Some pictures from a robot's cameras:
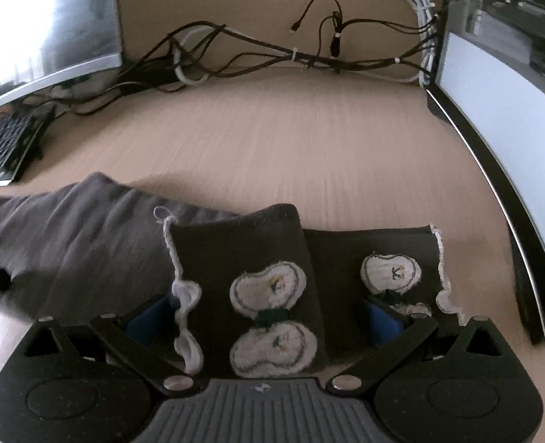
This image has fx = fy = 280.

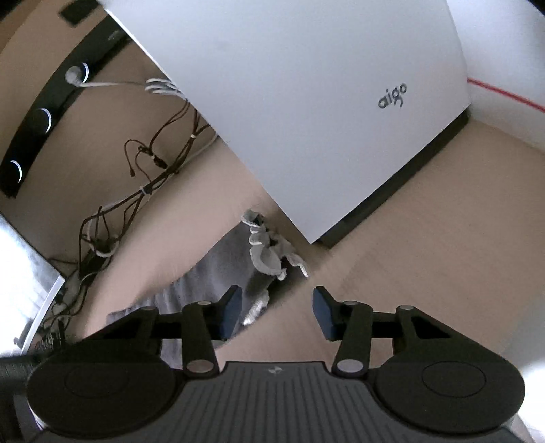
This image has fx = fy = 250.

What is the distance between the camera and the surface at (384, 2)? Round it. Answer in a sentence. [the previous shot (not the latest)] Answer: The surface at (384, 2) sits 12 in from the camera.
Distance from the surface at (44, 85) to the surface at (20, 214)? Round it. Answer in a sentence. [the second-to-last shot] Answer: The surface at (44, 85) lies at a distance from the surface at (20, 214) of about 8 in.
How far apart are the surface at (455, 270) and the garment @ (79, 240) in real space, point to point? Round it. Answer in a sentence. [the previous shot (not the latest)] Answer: The direct distance between the surface at (455, 270) and the garment @ (79, 240) works out to 11 in.
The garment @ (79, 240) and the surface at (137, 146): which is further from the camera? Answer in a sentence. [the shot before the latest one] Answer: Of the garment @ (79, 240) and the surface at (137, 146), the one with the larger depth is the surface at (137, 146).
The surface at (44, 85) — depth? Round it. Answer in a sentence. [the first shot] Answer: The distance between the lens and the surface at (44, 85) is 10 in.
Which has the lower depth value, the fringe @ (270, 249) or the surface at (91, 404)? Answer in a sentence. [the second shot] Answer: In the depth comparison of the fringe @ (270, 249) and the surface at (91, 404), the closer one is the surface at (91, 404).
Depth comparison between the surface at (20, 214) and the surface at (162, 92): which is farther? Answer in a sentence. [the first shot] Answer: Of the surface at (20, 214) and the surface at (162, 92), the camera is farther from the surface at (162, 92).
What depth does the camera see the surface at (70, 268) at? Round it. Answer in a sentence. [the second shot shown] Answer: Measured from the camera, the surface at (70, 268) is 20 in away.
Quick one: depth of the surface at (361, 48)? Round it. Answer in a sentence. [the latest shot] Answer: The surface at (361, 48) has a depth from the camera of 5 in.
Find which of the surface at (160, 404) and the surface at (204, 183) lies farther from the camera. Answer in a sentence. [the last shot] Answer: As for the surface at (160, 404) and the surface at (204, 183), the farther away is the surface at (204, 183).
